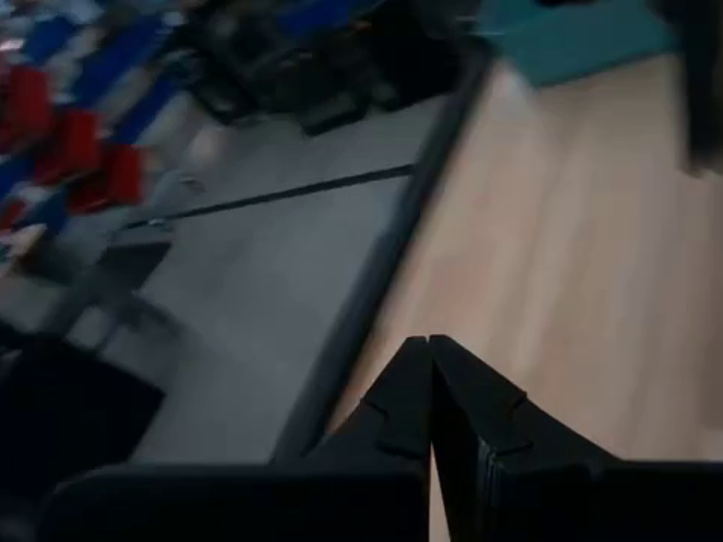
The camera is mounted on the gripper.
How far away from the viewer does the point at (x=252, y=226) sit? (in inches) about 111.8 inches
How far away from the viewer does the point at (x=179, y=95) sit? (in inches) about 173.7 inches
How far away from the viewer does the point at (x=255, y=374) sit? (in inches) about 76.9 inches
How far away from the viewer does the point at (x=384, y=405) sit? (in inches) about 2.8 inches
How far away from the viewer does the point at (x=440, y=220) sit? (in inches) about 18.6 inches
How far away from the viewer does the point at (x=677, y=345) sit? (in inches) about 10.7 inches
